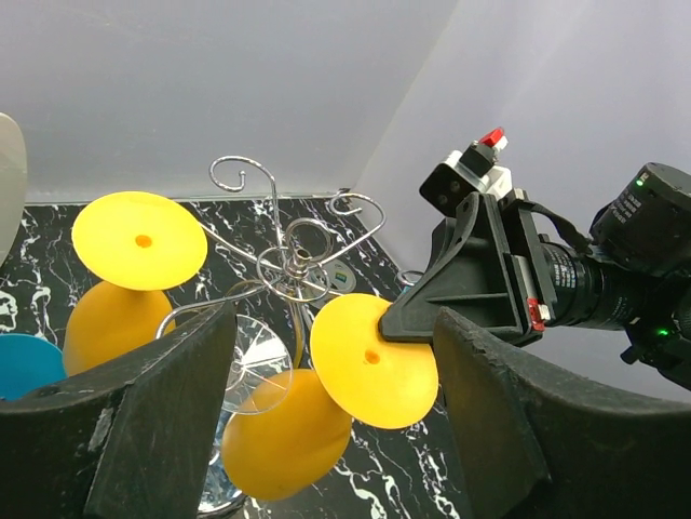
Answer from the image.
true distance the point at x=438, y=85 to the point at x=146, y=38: 0.566 m
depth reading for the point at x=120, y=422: 0.073 m
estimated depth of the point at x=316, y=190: 1.051 m
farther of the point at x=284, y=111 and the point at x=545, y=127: the point at x=284, y=111
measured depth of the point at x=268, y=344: 0.228 m
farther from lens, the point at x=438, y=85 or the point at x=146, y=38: the point at x=438, y=85
